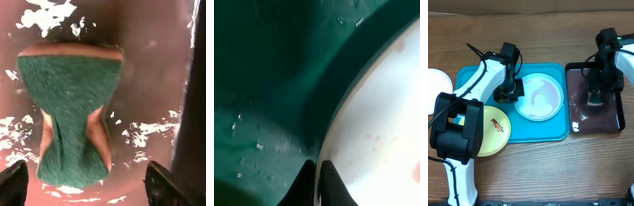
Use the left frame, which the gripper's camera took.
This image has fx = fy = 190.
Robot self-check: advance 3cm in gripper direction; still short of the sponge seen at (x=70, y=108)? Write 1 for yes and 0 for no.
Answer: 0
